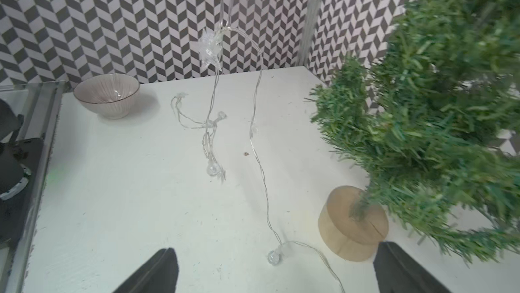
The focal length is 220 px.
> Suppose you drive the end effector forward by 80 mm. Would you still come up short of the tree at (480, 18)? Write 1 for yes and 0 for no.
1
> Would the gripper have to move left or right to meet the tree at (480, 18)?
Should be right.
